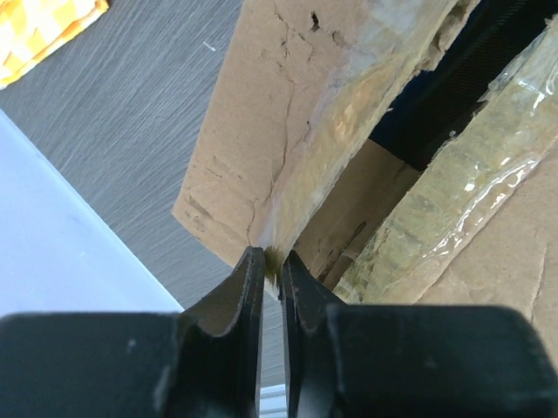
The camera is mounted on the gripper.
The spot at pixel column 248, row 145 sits 16.1 centimetres from the camera.
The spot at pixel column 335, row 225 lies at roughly 17.7 centimetres from the camera.
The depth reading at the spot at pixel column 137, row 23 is 26.2 centimetres.
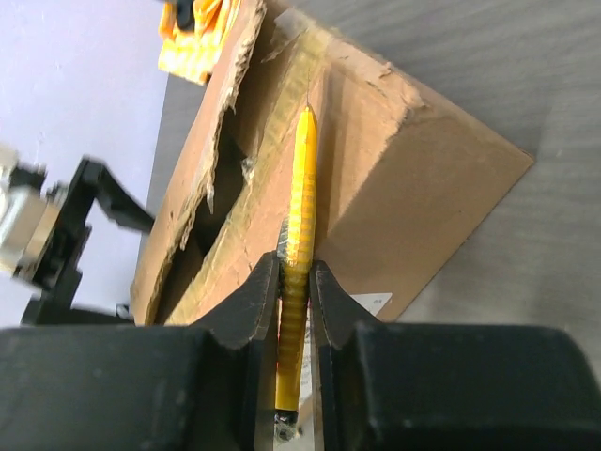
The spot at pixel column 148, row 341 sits 3.3 centimetres from the camera.
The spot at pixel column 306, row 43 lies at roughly 16.6 centimetres from the camera.
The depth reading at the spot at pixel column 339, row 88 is 14.4 centimetres.
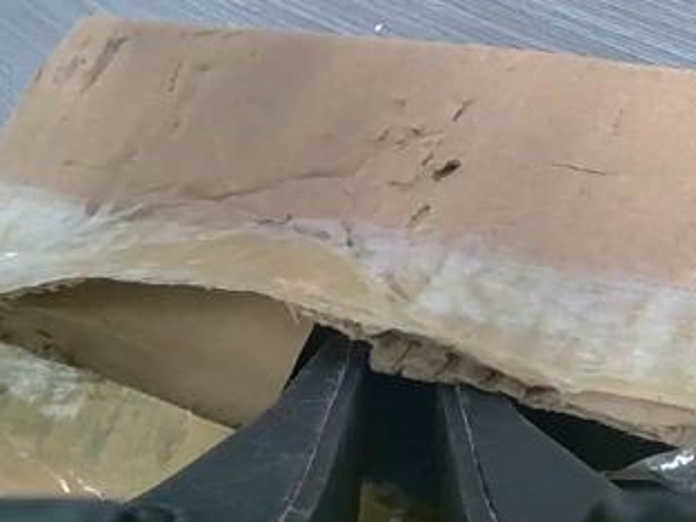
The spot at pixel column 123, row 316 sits 16.8 centimetres from the camera.
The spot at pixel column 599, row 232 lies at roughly 14.4 centimetres from the camera.
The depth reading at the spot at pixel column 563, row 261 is 14.3 centimetres.
